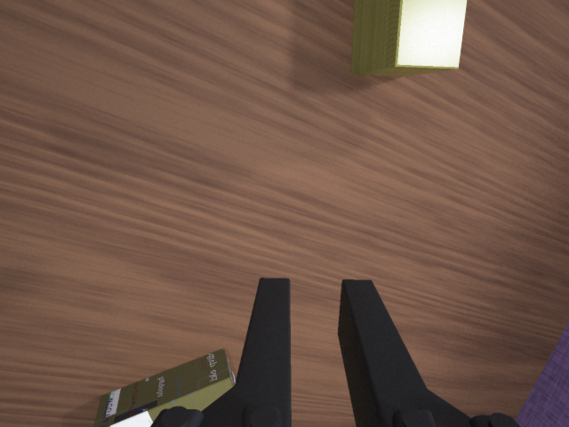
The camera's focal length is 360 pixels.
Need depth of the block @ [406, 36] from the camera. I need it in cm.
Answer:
22.1 cm
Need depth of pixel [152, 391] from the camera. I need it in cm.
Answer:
28.8 cm
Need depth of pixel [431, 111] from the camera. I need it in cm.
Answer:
31.2 cm
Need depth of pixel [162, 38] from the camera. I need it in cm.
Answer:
24.2 cm
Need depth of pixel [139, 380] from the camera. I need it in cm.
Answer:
30.4 cm
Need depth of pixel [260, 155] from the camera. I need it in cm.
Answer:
28.1 cm
